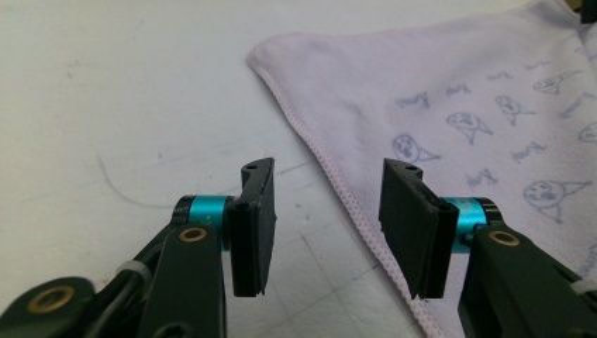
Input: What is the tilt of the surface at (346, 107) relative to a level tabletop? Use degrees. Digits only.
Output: 8
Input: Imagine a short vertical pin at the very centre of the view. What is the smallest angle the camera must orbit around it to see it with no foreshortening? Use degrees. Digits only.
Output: 51
